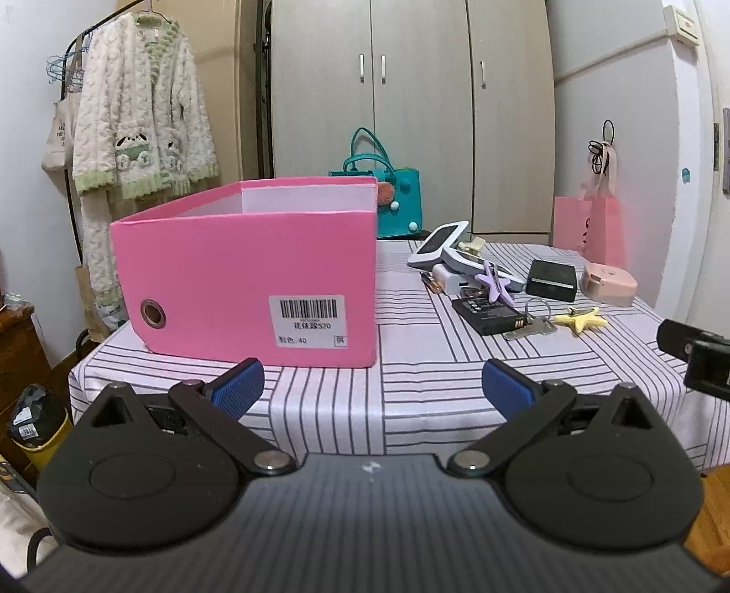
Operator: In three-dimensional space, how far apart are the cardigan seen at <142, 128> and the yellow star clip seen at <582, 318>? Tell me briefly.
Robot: Roughly 44.1 inches.
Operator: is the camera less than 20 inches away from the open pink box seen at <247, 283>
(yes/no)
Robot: yes
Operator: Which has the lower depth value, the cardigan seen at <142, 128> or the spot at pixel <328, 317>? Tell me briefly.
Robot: the spot at pixel <328, 317>
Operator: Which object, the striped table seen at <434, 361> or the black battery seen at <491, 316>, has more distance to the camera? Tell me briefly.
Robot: Probably the black battery.
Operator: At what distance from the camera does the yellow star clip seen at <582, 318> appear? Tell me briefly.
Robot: It's about 10.6 inches away.
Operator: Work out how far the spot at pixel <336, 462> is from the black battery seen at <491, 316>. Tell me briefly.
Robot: Looks like 10.1 inches.
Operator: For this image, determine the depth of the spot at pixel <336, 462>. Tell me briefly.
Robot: Somewhere near 2.3 inches.
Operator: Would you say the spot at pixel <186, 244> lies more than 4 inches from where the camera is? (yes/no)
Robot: yes
